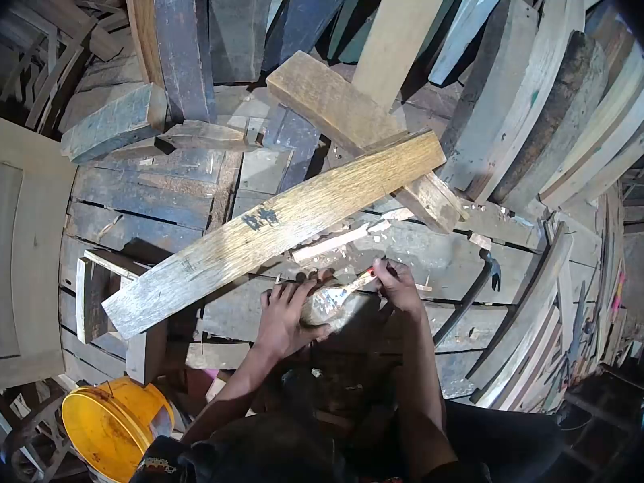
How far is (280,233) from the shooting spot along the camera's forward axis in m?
0.39

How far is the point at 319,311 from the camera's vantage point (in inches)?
18.40

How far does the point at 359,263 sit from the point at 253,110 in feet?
1.45

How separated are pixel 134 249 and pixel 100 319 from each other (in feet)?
0.69

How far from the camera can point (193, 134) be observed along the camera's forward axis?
0.44 m

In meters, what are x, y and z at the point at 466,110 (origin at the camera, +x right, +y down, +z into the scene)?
(0.308, -0.274, 0.405)

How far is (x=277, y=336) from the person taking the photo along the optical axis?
0.41 metres

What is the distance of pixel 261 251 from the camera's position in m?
0.38

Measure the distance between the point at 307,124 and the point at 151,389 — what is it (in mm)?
758

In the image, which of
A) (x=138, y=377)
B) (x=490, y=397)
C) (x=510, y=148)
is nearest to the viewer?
(x=138, y=377)

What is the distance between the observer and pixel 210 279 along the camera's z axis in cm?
36.3

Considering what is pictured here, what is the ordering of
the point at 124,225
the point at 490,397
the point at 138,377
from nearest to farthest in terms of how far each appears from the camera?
the point at 138,377
the point at 124,225
the point at 490,397

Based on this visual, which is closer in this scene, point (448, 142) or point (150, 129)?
point (150, 129)

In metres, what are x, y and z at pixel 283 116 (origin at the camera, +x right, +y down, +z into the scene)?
(-0.081, -0.272, 0.485)

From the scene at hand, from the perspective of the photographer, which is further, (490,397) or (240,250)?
(490,397)

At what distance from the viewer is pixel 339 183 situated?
401mm

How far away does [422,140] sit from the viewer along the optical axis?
1.416ft

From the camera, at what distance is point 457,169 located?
468mm

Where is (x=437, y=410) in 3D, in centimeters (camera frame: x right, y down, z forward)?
(19.9, 28.6, 31.3)

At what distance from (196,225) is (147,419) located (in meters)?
0.47

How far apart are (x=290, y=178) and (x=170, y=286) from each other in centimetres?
30.8

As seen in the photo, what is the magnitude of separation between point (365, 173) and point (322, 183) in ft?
0.26
